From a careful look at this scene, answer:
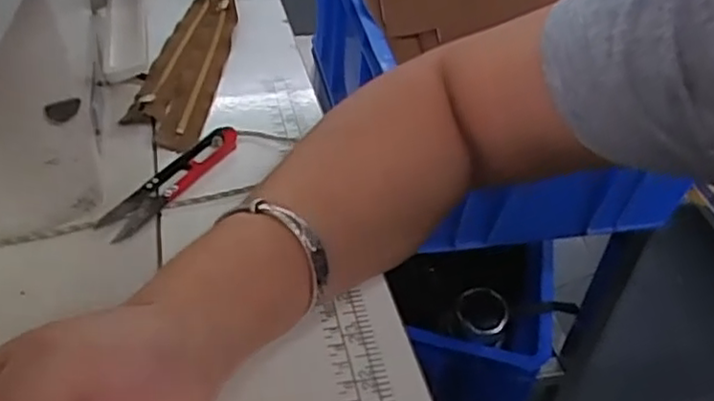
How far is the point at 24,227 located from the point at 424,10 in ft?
1.545

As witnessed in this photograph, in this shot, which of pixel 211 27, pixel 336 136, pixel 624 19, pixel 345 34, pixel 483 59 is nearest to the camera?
pixel 624 19

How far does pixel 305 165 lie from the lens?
12.53 inches

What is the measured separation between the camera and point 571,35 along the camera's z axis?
1.008 ft

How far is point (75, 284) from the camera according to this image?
33.4 centimetres

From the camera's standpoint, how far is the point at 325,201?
0.301 m

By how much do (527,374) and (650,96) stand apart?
0.617 m

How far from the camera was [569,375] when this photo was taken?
103.8 centimetres

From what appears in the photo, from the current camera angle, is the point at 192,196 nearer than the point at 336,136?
No

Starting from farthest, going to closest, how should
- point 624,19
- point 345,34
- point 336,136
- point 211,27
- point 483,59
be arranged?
1. point 345,34
2. point 211,27
3. point 483,59
4. point 336,136
5. point 624,19

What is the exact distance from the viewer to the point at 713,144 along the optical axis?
0.282 meters

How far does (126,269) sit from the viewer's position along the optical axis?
1.138 feet

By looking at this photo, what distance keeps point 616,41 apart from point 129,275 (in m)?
0.256

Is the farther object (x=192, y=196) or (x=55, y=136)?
(x=192, y=196)

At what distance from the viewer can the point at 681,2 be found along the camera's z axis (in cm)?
26.6

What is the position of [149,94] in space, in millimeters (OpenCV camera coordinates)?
(-138, -71, 444)

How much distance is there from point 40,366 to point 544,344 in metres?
0.728

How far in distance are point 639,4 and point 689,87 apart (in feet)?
0.135

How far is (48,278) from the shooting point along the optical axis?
33.2 centimetres

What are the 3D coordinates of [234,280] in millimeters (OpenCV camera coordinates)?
(-47, 31, 261)

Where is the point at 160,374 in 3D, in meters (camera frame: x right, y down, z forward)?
(-0.064, 0.056, 0.218)

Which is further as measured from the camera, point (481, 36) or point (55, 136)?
point (481, 36)

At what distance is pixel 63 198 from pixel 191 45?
0.192 meters
